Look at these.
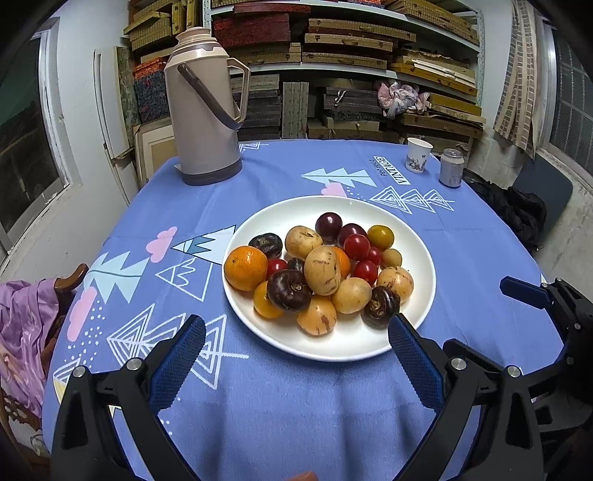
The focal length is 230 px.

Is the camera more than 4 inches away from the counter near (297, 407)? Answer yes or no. yes
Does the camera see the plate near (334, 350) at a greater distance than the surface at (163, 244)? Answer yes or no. no
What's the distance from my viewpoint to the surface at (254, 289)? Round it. It's about 9 inches away.
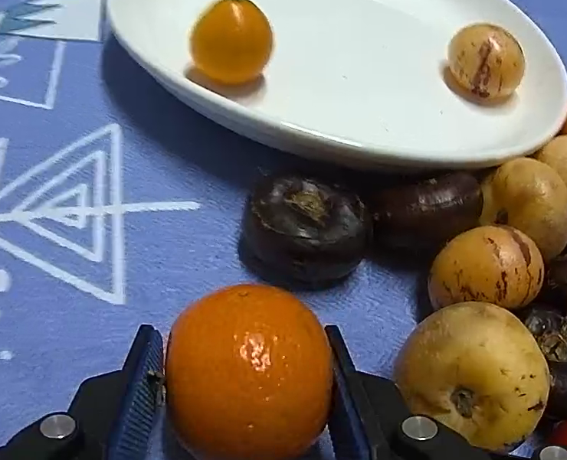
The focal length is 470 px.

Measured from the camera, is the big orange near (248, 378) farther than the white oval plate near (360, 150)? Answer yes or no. no
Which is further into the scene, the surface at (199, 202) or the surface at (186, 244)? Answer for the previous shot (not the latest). The surface at (199, 202) is farther.
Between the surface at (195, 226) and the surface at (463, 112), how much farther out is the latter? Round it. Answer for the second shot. Just about 2 inches.
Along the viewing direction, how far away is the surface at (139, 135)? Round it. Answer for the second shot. 8 inches or so.
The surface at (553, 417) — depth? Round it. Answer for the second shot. 5 inches or so.
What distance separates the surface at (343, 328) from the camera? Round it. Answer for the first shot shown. Close to 9 inches.
